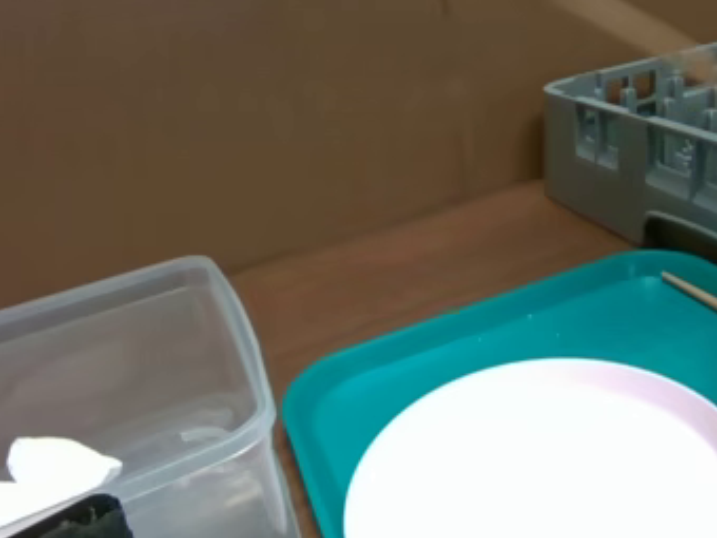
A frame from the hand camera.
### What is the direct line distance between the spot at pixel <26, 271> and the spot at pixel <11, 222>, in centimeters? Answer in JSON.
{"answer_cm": 4.1}

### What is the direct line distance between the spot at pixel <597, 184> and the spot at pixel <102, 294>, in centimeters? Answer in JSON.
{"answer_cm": 38.7}

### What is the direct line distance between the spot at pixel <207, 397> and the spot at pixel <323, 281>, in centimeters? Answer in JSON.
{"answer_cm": 18.3}

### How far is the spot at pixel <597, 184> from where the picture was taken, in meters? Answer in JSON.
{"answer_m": 0.558}

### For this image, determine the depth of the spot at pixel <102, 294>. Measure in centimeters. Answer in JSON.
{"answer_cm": 38.2}

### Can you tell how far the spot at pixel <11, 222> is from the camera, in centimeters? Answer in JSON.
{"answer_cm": 56.7}

